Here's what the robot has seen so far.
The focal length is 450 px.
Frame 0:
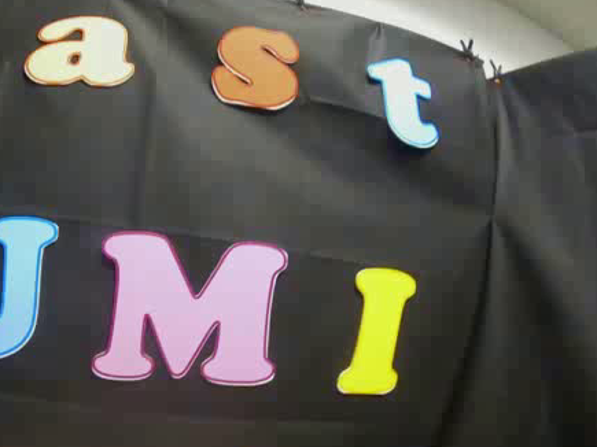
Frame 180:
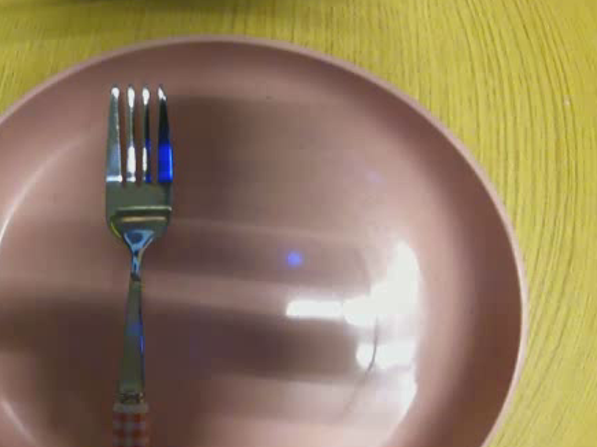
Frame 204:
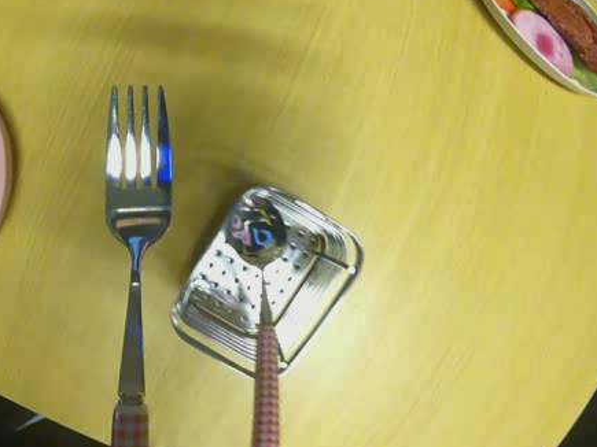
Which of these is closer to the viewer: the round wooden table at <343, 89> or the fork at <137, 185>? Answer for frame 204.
the fork
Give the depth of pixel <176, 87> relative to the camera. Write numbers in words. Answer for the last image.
thirty-three centimetres
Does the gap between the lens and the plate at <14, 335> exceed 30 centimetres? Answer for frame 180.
no
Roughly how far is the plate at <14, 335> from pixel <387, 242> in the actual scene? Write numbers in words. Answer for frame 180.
fourteen centimetres
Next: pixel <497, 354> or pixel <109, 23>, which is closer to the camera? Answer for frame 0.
pixel <109, 23>
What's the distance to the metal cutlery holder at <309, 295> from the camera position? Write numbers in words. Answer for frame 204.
thirty-two centimetres
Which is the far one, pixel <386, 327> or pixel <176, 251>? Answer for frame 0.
pixel <386, 327>
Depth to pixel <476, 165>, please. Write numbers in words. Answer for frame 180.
fifteen centimetres
